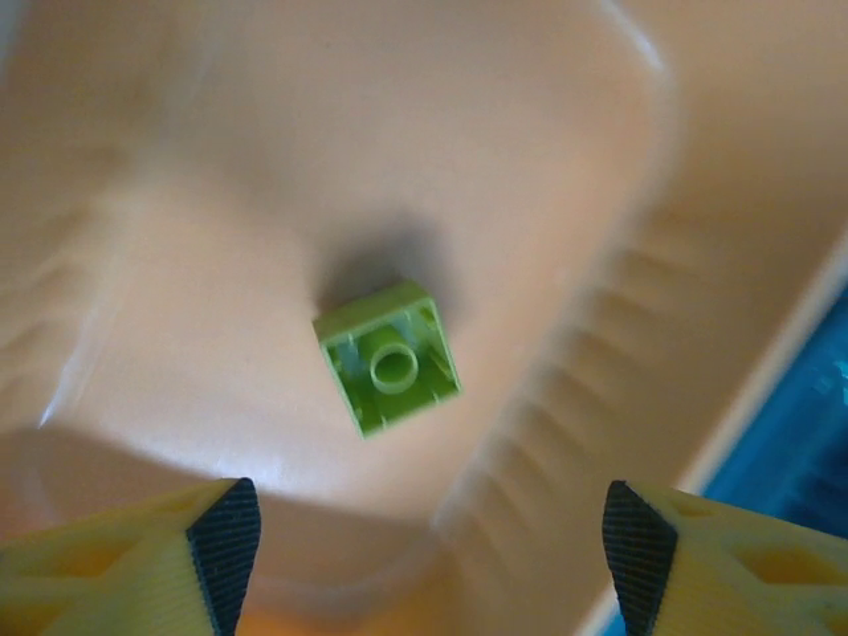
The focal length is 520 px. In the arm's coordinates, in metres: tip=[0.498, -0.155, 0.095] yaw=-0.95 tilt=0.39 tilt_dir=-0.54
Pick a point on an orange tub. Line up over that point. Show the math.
Orange tub: pixel (557, 199)
Where the gripper would land: (354, 372)
Offset right in the picture ≈ 0.070 m
Offset up in the picture ≈ 0.046 m
Picture right, in the arm's axes = (cos(yaw), sin(yaw)) = (cos(-0.95), sin(-0.95)) = (0.582, -0.813)
Picture up, in the arm's axes = (-sin(yaw), cos(yaw)) = (0.813, 0.582)
Move = offset right · picture right + offset up · picture up = 0.070 · (0.582, -0.813) + 0.046 · (0.813, 0.582) = (0.078, -0.030) m
Goal = tip + move = (0.498, -0.155) + (0.078, -0.030) = (0.576, -0.185) m
Distance to move = √(0.078² + (-0.030)²) = 0.084 m
Already lined up (within 0.02 m)? 0.084 ≥ 0.02, so no
